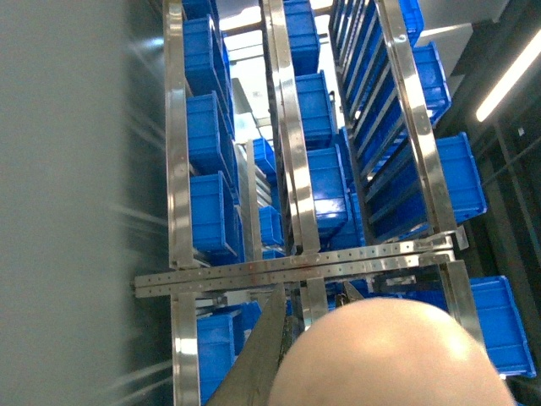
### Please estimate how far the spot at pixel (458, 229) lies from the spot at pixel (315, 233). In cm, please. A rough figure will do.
approximately 52 cm

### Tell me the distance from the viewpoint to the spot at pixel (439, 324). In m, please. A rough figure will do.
approximately 0.07 m

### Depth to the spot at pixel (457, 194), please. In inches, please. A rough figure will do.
approximately 57 in

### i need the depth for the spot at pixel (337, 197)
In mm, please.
approximately 1496 mm

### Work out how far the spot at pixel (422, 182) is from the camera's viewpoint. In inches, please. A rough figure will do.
approximately 56 in

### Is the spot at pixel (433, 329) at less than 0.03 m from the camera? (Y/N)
N

